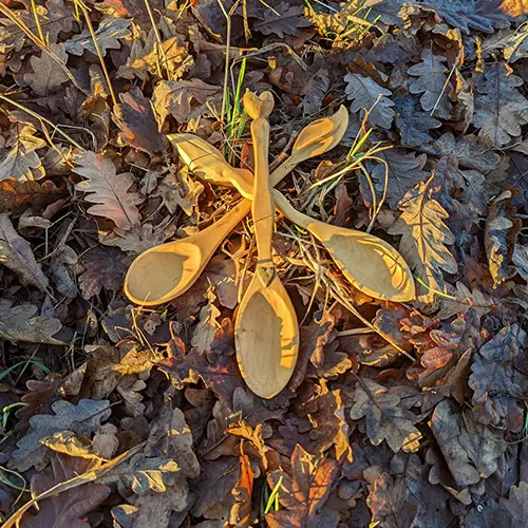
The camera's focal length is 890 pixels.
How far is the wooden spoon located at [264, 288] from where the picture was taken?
72.4 cm

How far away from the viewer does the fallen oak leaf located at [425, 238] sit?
73.4 cm

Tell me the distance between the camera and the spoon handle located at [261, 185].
73.7 cm

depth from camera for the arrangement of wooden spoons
72.4 cm

